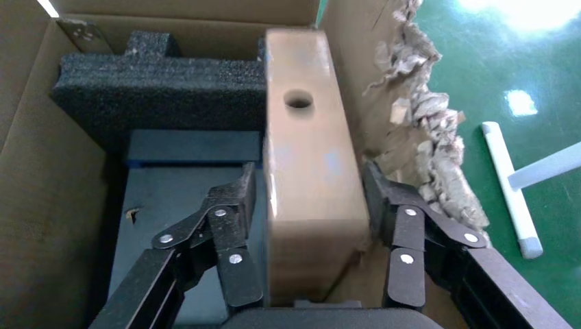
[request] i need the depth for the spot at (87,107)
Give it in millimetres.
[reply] Around 313 millimetres
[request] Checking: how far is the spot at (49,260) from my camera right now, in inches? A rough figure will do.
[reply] Around 11 inches
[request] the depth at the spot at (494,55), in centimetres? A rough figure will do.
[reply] Around 148 centimetres
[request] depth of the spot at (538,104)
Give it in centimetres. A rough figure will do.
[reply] Around 142 centimetres
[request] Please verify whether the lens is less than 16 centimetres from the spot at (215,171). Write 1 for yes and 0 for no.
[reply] 0
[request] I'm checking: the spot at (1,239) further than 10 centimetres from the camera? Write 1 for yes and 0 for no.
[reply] 1
